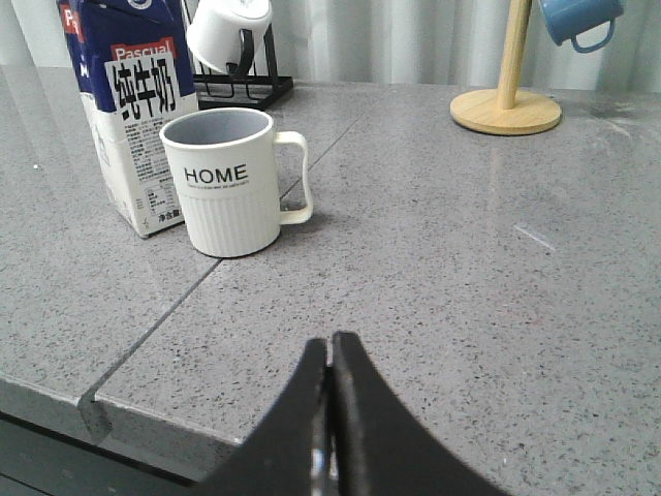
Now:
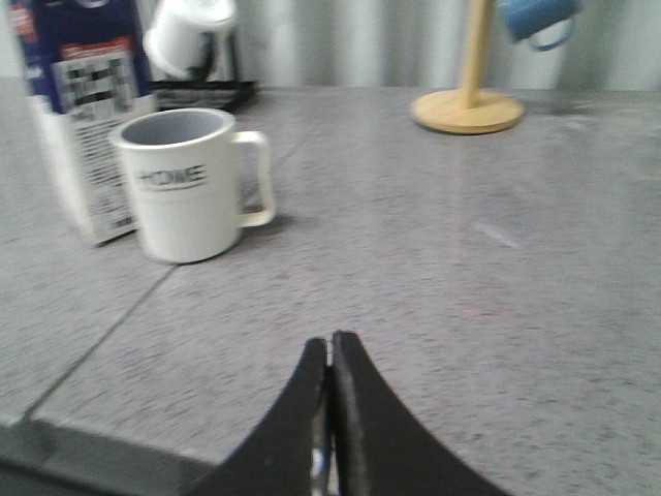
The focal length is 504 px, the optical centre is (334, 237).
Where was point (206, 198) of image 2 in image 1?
[251, 196]
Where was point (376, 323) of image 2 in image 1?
[416, 327]
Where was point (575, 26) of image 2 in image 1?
[617, 27]
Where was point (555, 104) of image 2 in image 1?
[597, 106]
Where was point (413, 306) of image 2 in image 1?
[453, 310]
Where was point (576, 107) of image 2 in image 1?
[619, 110]
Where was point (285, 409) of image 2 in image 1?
on the gripper
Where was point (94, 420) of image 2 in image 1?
[146, 408]
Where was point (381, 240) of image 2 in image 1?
[420, 242]
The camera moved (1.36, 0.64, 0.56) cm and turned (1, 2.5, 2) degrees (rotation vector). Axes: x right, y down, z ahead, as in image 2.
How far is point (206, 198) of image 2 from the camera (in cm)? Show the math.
Match in image 1: (251, 196)
Lens distortion: small
With the camera's turn undone = (251, 196) rotated by (-1, -2.5, -2) degrees = (227, 208)
Shift in x = 227 - 206 = 21 px
Pixels from centre = 227 - 334 = -107 px
Depth = (focal length * move right - pixels from centre * move ahead) / shift = (504 * 1.36 - (-107) * 0.56) / 21 = (685.44 - (-59.92)) / 21 = 745.36 / 21 = 35.5 cm
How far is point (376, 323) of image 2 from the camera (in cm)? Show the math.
Match in image 1: (416, 327)
Lens distortion: small
With the camera's turn undone = (416, 327) rotated by (-1, -2.5, -2) degrees = (397, 333)
Shift in x = 397 - 376 = 21 px
Pixels from centre = 397 - 334 = 63 px
Depth = (focal length * move right - pixels from centre * move ahead) / shift = (504 * 1.36 - 63 * 0.56) / 21 = (685.44 - 35.28) / 21 = 650.16 / 21 = 31.0 cm
